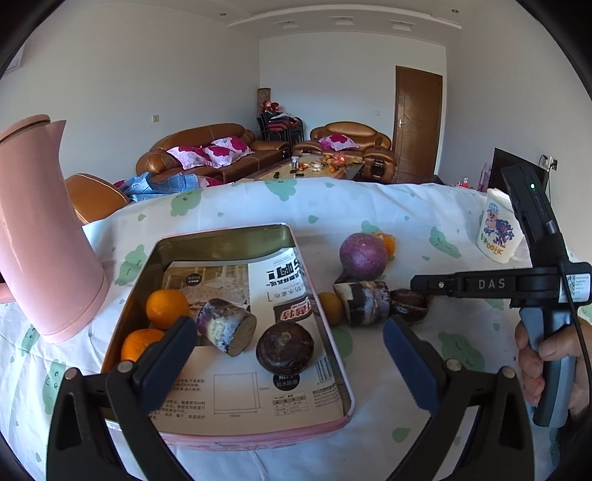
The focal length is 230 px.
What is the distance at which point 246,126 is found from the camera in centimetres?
362.6

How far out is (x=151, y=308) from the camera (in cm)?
16.0

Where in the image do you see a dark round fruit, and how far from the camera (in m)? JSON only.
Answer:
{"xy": [285, 348], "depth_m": 0.142}

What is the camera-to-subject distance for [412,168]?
3.633 metres

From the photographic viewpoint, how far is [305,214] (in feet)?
0.970

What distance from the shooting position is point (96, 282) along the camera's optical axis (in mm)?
196

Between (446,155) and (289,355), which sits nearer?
(289,355)

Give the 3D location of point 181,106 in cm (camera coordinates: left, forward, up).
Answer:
(142.4, 226.9, 192.5)

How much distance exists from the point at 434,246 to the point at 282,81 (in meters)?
4.596

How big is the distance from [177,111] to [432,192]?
10.150ft

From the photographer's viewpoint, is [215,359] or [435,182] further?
[435,182]

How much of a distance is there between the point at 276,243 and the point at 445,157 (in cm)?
422.1

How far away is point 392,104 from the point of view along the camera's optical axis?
10.135ft

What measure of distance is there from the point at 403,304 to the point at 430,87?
4.577 m

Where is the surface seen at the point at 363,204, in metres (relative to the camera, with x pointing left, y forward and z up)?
(-0.104, 0.305, 0.069)

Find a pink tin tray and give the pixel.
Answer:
(237,433)

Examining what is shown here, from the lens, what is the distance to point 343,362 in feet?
0.518

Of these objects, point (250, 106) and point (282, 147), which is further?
point (250, 106)

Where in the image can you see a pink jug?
(41,237)

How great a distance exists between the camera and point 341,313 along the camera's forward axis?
0.595 feet
